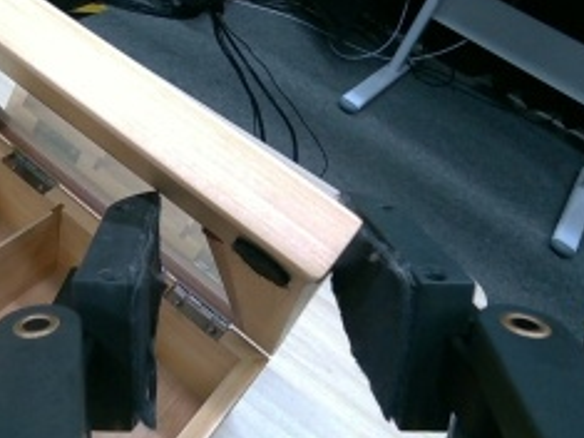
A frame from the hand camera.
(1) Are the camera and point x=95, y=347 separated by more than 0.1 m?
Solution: no
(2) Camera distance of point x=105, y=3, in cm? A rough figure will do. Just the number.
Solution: 171
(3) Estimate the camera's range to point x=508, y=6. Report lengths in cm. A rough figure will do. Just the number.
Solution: 177
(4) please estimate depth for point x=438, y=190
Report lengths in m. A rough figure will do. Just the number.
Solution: 1.70
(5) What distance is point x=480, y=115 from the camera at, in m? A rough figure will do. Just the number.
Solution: 2.09
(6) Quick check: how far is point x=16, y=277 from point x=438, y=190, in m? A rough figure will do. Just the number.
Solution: 1.52
